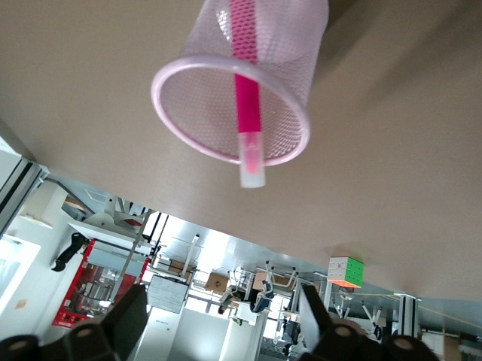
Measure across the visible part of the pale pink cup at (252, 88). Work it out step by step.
Real size ≈ 7.0 cm
Edges: (156, 73), (308, 97)
Size in the image = √((308 − 156)² + (97 − 73)²) = 154 px
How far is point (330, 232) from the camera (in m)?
0.586
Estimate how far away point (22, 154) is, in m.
0.623
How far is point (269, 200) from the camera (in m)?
0.508
